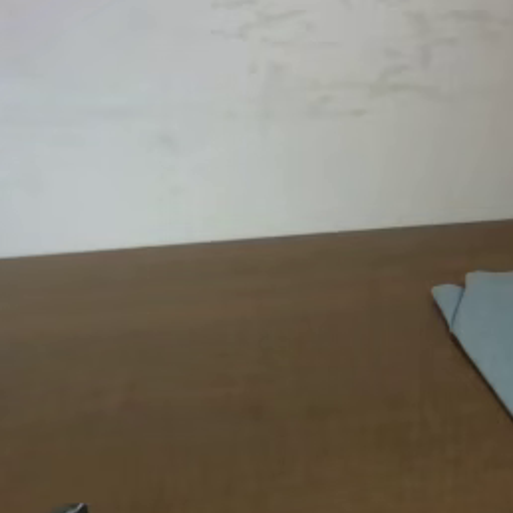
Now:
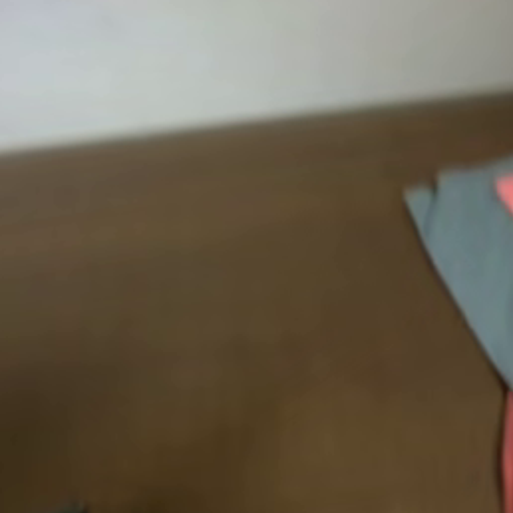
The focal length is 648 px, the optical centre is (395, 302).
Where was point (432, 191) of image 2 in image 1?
[460, 288]
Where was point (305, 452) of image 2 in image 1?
[317, 510]
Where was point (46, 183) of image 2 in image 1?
[83, 277]
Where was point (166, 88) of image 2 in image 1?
[208, 199]
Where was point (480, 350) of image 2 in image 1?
[511, 421]
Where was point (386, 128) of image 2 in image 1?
[414, 242]
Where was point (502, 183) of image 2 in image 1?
out of view
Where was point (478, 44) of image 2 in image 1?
[502, 172]
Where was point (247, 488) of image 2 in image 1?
out of view
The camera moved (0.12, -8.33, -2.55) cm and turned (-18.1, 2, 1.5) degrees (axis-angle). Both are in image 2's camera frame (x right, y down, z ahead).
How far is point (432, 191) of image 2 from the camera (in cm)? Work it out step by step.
Match in image 1: (460, 288)
Lens distortion: small
Without the rotation = (460, 288) rotated by (18.1, -2, -1.5) degrees = (437, 73)
Shift in y = 73 − 191 = -118 px
Pixels from centre = 73 − 302 = -229 px
Depth = (focal length × move down − pixels from centre × move ahead) ÷ shift = (648 × (-8.33) − (-229) × (-2.55)) ÷ (-118) = (-5397.84 − 583.95) ÷ (-118) = -5981.79 ÷ (-118) = 50.7 cm
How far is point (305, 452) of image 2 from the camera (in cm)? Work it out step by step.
Match in image 1: (317, 510)
Lens distortion: small
Without the rotation = (317, 510) rotated by (18.1, -2, -1.5) degrees = (301, 301)
Shift in y = 301 − 452 = -151 px
Pixels from centre = 301 − 302 = -1 px
Depth = (focal length × move down − pixels from centre × move ahead) ÷ shift = (648 × (-8.33) − (-1) × (-2.55)) ÷ (-151) = (-5397.84 − 2.55) ÷ (-151) = -5400.39 ÷ (-151) = 35.8 cm
